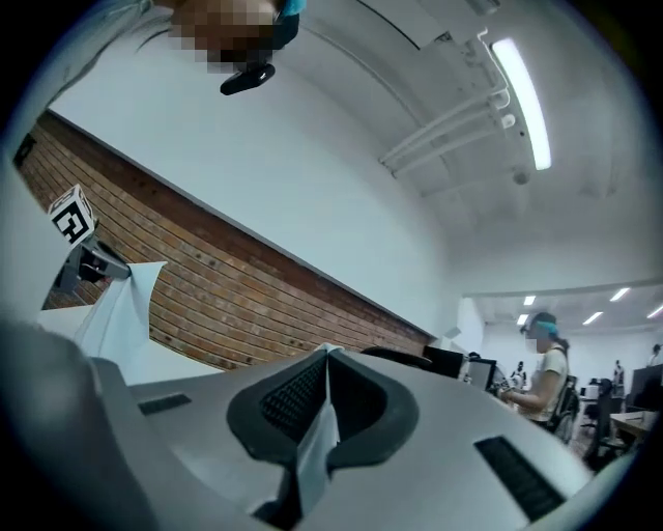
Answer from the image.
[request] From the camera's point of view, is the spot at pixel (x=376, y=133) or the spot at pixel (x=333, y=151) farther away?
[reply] the spot at pixel (x=376, y=133)
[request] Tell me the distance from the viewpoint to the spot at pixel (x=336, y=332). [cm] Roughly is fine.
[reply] 108 centimetres
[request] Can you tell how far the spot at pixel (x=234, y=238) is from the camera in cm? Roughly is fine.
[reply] 78 centimetres
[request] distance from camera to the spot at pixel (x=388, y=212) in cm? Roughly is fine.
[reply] 133 centimetres
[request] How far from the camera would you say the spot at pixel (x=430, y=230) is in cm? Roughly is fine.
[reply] 181 centimetres
